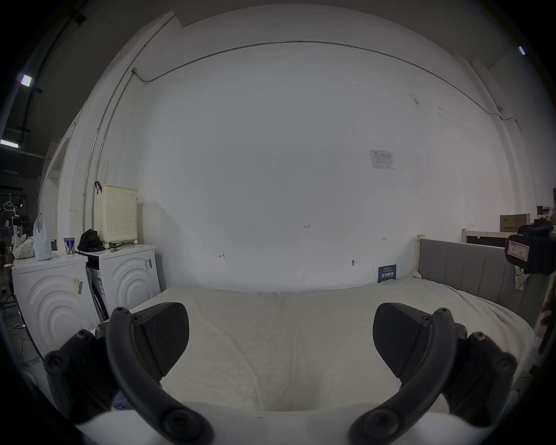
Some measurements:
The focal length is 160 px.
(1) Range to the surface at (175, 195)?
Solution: 1.241 meters
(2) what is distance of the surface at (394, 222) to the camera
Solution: 1.108 meters
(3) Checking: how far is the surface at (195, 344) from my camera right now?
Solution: 0.493 meters
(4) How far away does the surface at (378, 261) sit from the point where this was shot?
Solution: 1.112 meters
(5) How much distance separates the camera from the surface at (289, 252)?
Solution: 1.161 meters
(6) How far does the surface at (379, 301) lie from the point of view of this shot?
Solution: 0.777 meters
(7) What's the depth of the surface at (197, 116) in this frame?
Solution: 1.232 meters
